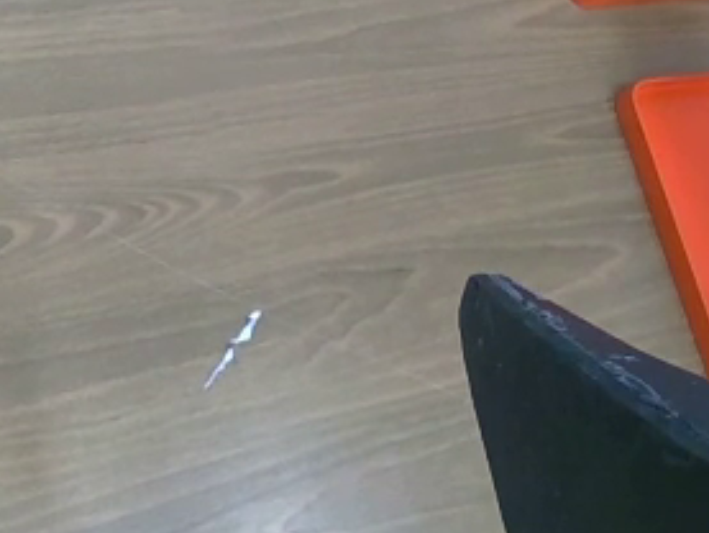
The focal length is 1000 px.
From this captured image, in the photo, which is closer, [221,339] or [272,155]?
[221,339]

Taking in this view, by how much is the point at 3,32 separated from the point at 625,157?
1.194 feet

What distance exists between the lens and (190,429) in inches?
18.24

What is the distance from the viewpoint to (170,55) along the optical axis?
1.665 feet

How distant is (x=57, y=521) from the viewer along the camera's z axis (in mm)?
428

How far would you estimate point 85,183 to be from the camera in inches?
18.53

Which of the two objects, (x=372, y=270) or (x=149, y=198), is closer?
(x=149, y=198)

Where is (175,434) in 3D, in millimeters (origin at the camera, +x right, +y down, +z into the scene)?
(-83, 77, 459)

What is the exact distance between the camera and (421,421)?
0.52 m

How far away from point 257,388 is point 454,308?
118 mm

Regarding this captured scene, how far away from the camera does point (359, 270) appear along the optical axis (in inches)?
20.55

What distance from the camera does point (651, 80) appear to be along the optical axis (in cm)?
62.1

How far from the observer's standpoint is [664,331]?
23.33 inches

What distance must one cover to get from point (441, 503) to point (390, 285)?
0.356ft

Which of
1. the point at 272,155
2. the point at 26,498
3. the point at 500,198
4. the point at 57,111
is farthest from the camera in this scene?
the point at 500,198

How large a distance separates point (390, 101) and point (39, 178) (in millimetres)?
201

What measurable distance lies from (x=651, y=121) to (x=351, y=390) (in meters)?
0.26

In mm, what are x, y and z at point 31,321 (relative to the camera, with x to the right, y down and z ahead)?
(-147, 26, 444)

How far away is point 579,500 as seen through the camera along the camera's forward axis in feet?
0.37

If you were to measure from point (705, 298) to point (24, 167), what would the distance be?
1.241 feet

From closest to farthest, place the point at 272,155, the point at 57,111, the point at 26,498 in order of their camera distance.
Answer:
the point at 26,498, the point at 57,111, the point at 272,155

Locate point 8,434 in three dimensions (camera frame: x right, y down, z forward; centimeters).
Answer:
(-15.2, 7.4, 42.7)
